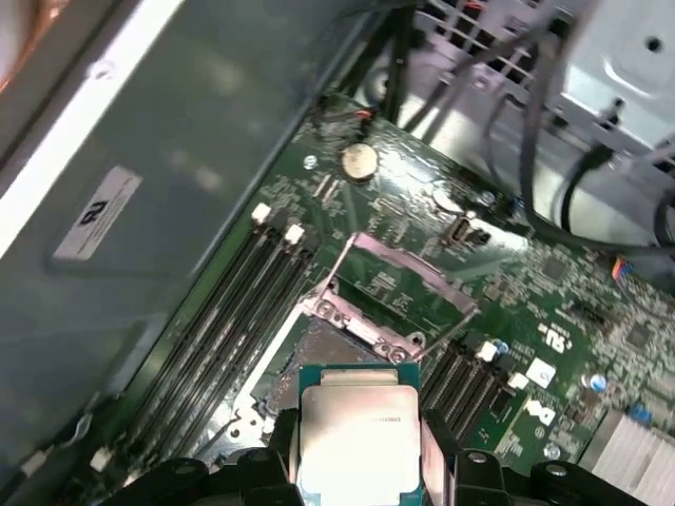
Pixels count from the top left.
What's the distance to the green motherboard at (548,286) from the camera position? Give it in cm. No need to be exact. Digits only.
23
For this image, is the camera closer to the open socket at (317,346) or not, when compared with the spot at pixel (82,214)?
no
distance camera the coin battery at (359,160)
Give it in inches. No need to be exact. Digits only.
9
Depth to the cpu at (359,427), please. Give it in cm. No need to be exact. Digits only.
15
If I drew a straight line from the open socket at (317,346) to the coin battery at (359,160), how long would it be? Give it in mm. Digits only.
103
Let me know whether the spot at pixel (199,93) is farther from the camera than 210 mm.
no
